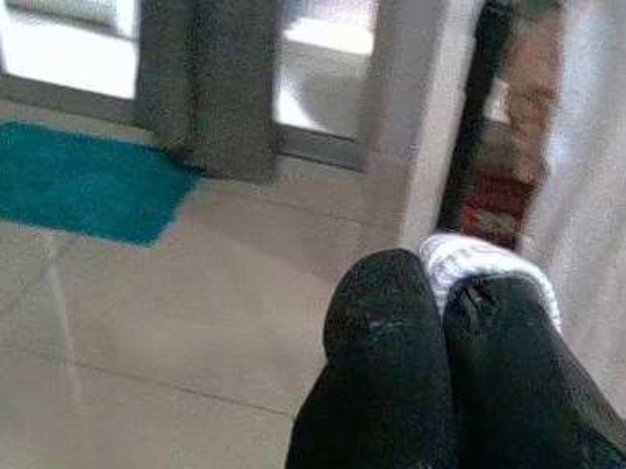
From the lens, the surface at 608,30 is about 532 mm away.
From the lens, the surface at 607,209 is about 575 mm away.
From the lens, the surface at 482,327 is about 71 mm away.
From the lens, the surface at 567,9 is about 555 mm away.
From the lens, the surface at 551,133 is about 593 mm away.
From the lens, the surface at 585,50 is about 550 mm away.
